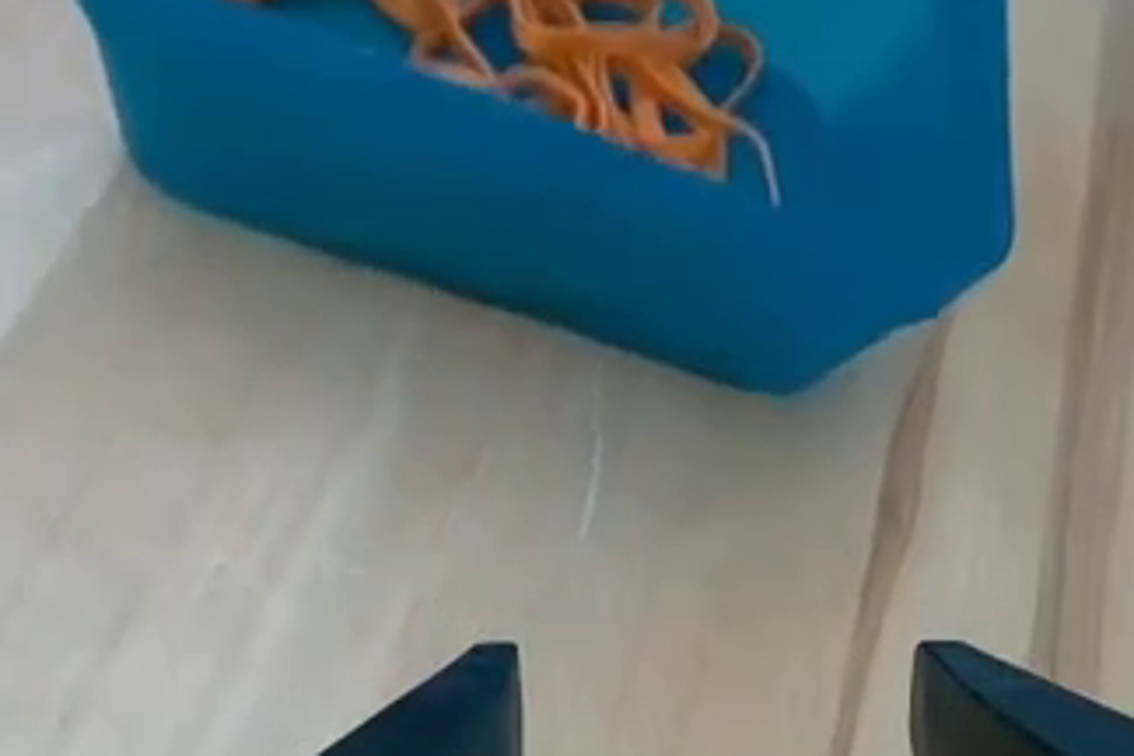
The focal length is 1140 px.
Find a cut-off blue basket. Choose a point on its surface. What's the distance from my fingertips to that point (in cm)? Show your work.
Where the fingertips would meet: at (716, 710), depth ≈ 11.0 cm
Cut-off blue basket: at (372, 162), depth ≈ 21.6 cm
Forward = object depth - fingertip depth = 21.6 - 11.0 = 10.6 cm
Right of the fingertips ≈ -5.6 cm
Down from the fingertips ≈ -8.6 cm
Straight-line distance = √(forward² + right² + down²) = √(10.6² + (-5.6)² + (-8.6)²) = 14.8 cm
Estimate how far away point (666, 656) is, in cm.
24.1
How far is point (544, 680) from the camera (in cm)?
23.0
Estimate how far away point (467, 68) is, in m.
0.269
